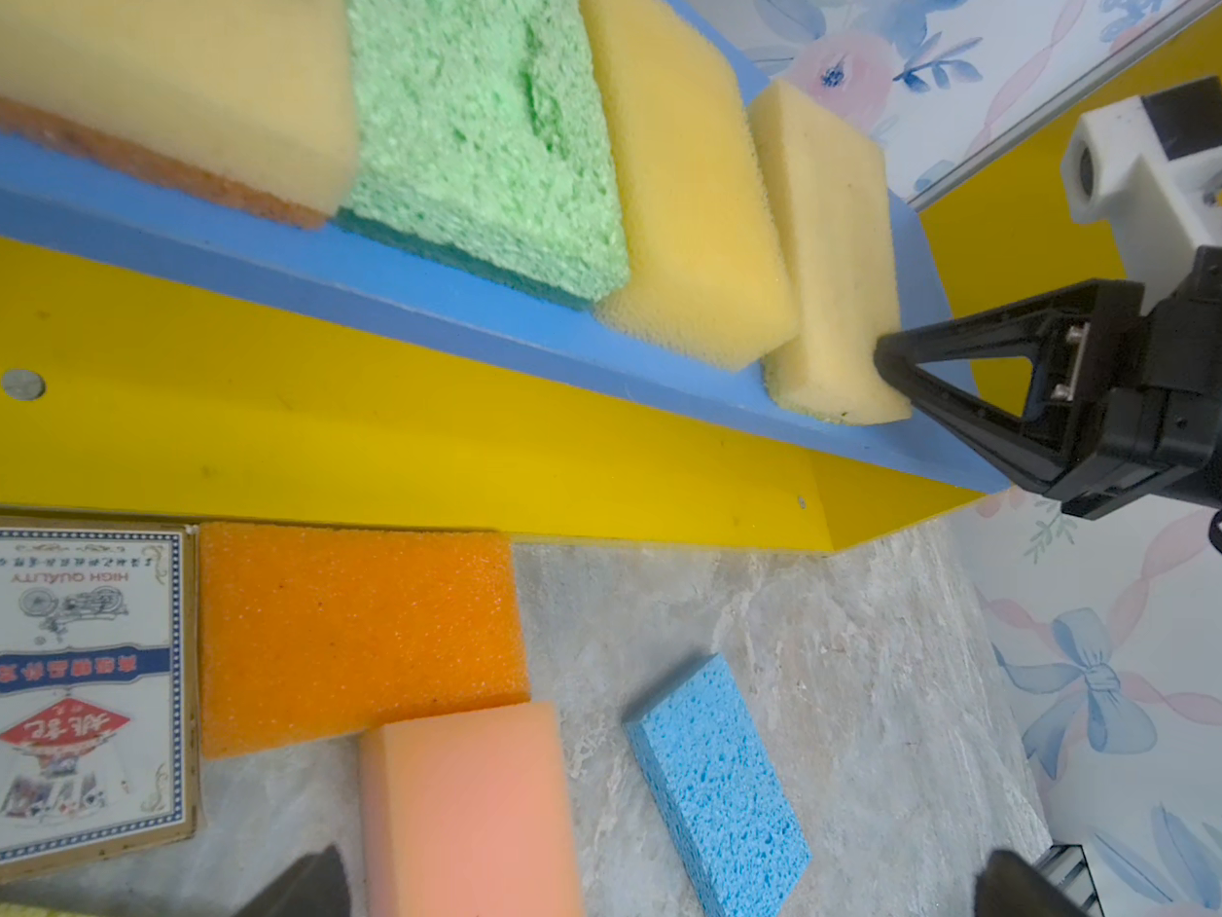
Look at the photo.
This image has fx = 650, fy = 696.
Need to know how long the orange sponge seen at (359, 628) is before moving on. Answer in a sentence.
The object referred to as the orange sponge seen at (359, 628) is roughly 11.3 cm long.
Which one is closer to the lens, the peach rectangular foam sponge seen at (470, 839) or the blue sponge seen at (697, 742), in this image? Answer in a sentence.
In the depth comparison of the peach rectangular foam sponge seen at (470, 839) and the blue sponge seen at (697, 742), the closer one is the peach rectangular foam sponge.
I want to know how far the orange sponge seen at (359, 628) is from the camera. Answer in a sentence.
From the look of it, the orange sponge seen at (359, 628) is 23.6 cm from the camera.
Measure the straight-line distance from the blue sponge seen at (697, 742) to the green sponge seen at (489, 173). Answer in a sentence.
The green sponge seen at (489, 173) lies at a distance from the blue sponge seen at (697, 742) of about 27.1 cm.
